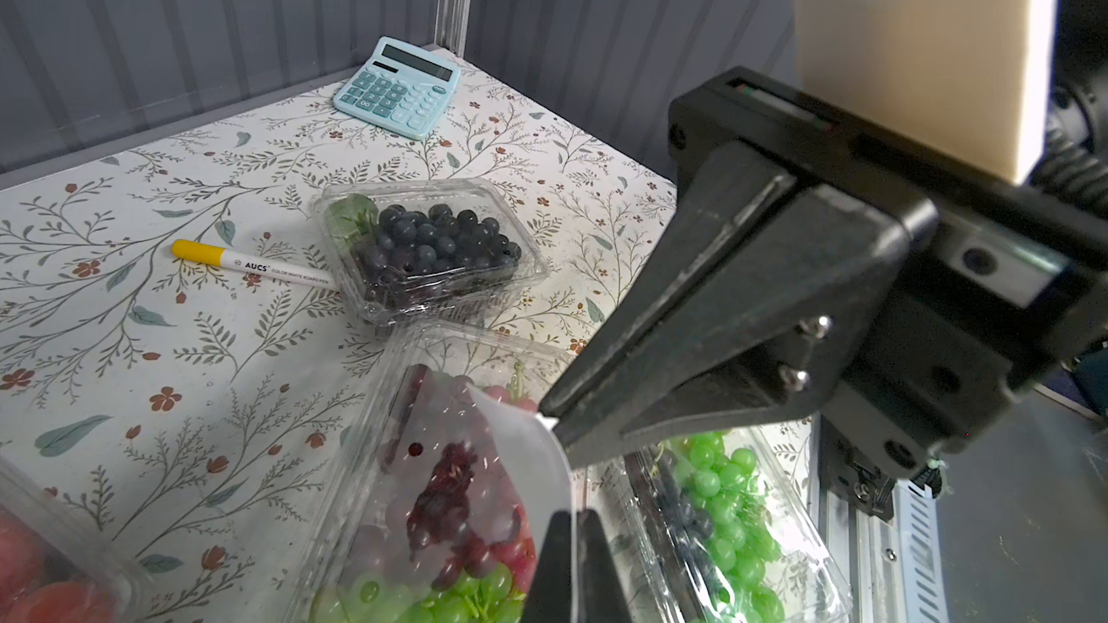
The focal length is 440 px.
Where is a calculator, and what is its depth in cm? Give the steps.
Position in the image: (402, 85)
Edge pixels: (359, 70), (444, 108)
Span in pixels = sqrt((444 - 359)**2 + (108 - 70)**2) = 93 px
Real span ~ 12.2 cm
Distance from the camera = focal length * real span / span in pixels = 440 * 12.2 / 93 = 57.7 cm
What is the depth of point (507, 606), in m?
0.253
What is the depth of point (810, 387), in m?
0.113
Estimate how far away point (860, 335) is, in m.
0.107
